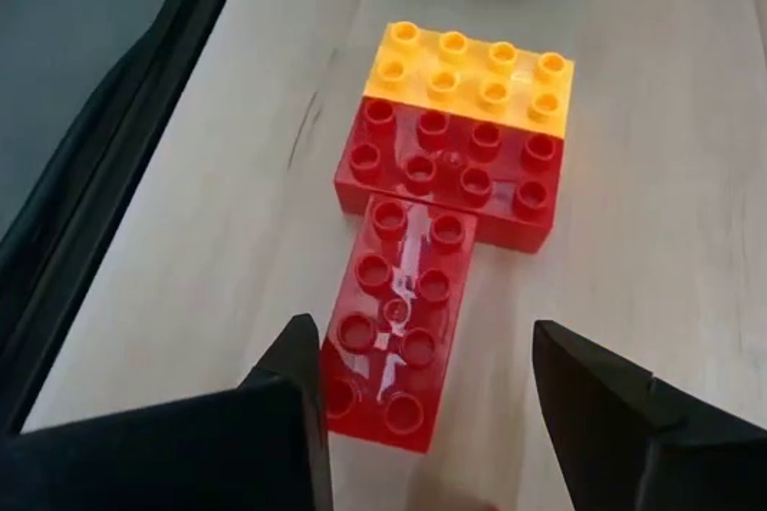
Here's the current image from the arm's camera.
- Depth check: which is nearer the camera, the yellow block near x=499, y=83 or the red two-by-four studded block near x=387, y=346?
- the red two-by-four studded block
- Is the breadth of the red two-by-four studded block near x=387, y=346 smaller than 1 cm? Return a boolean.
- false
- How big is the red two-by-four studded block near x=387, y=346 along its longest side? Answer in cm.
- 5.9 cm
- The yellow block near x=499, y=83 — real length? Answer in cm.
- 5.8 cm
